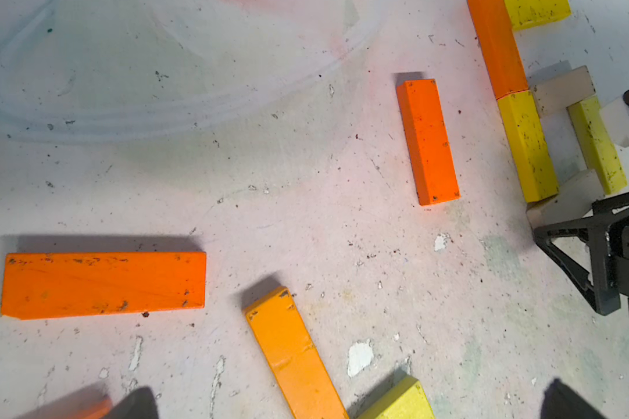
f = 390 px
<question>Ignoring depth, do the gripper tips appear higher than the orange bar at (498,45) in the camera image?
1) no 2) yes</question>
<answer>1</answer>
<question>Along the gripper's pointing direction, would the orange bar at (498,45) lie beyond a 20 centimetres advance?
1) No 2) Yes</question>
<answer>2</answer>
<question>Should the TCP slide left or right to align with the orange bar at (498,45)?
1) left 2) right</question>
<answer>2</answer>
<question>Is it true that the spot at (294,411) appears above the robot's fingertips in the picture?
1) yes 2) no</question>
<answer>2</answer>
